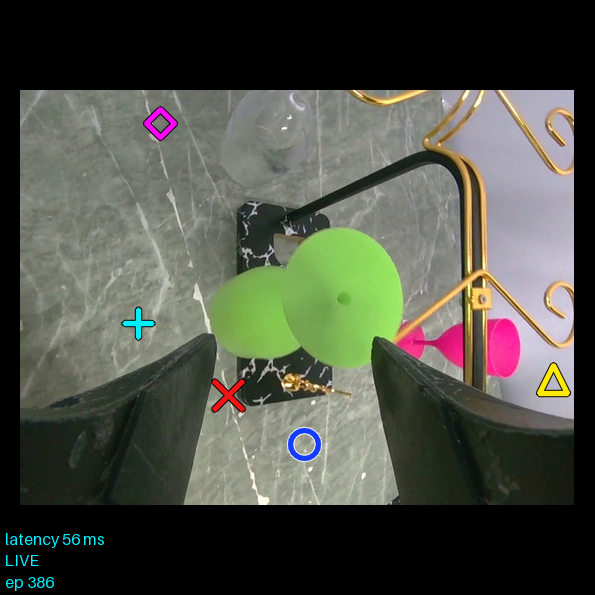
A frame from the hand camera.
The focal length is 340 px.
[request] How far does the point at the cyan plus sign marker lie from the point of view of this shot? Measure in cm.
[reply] Around 37.7 centimeters.
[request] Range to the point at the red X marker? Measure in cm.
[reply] Approximately 42.7 centimeters.
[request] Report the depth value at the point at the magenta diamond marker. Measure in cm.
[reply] That's 40.1 centimeters.
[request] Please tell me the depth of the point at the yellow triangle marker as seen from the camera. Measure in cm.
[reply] Its depth is about 70.1 centimeters.
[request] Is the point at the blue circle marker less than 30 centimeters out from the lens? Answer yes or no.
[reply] no
